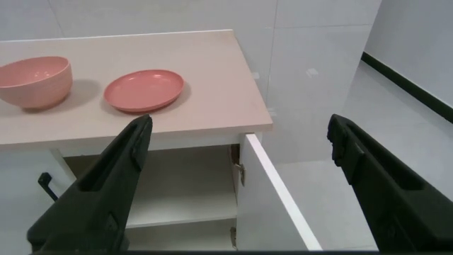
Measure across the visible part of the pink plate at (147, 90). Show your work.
Physical size ≈ 16.5 cm
Endpoints: (104, 94), (183, 88)
Size in pixels = √((183 − 104)² + (94 − 88)²) = 79 px
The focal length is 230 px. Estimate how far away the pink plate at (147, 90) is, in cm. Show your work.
Depth = focal length × physical size / size in pixels = 230 × 16.5 / 79 = 48.0 cm
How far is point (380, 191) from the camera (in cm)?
8.2
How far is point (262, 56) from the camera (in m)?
0.955
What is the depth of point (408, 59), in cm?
157.3
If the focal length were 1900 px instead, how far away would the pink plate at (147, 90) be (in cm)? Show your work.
Depth = focal length × physical size / size in pixels = 1900 × 16.5 / 79 = 396.8 cm
